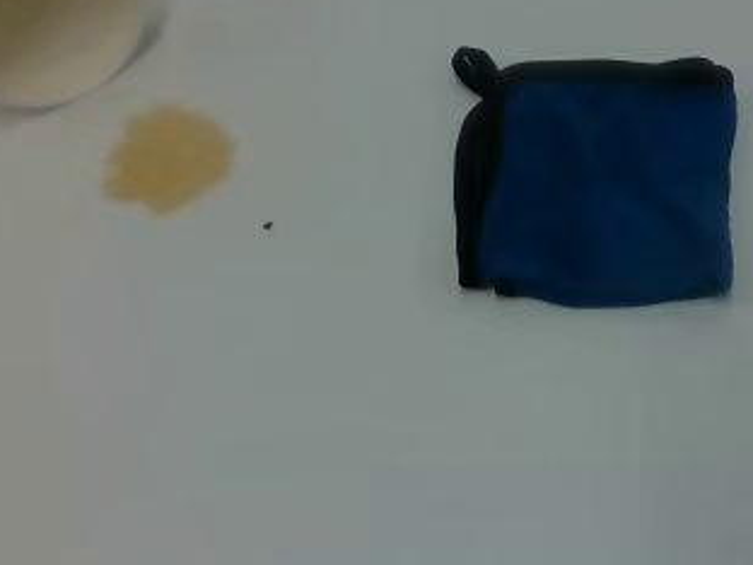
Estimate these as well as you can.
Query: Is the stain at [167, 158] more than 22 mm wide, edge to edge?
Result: yes
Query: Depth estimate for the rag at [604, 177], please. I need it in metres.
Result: 0.578 m
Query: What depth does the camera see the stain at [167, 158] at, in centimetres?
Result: 60.9 cm
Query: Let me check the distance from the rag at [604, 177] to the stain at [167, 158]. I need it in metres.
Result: 0.182 m
